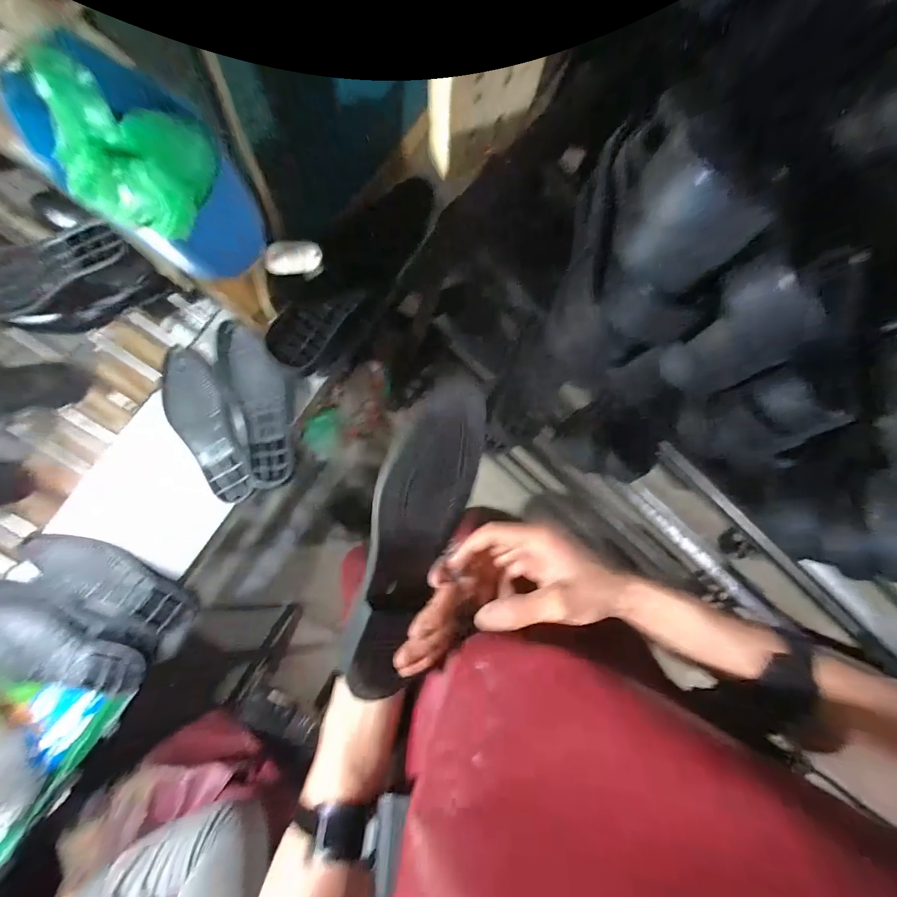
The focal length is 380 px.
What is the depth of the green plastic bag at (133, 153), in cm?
22.1
